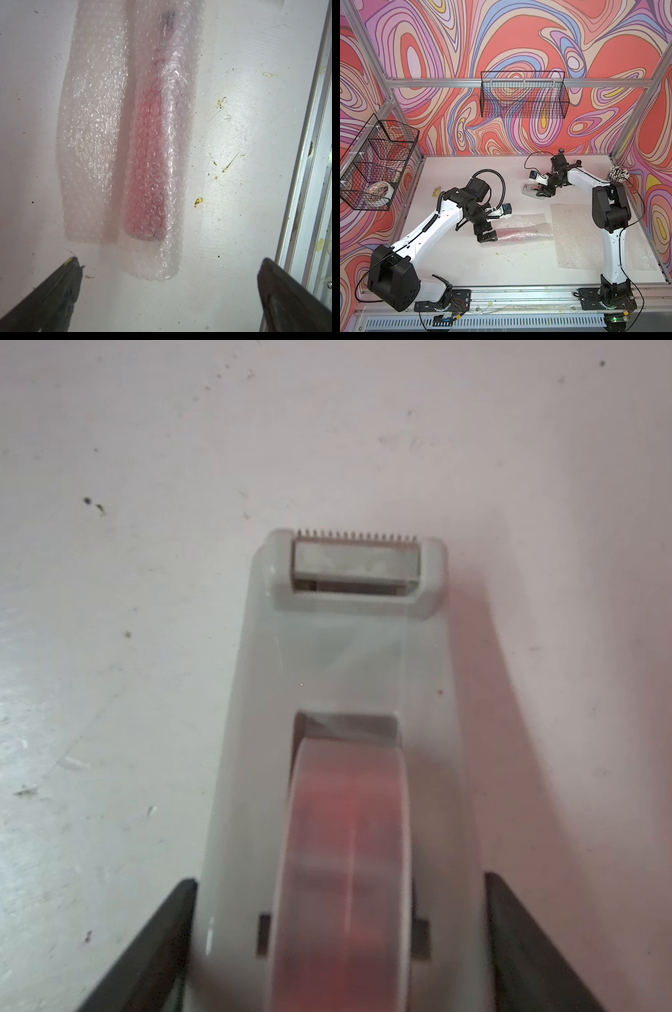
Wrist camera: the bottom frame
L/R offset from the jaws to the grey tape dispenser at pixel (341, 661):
0.2 centimeters to the left.
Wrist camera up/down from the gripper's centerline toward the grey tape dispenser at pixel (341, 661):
Up.
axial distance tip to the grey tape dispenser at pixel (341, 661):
2.4 centimeters.
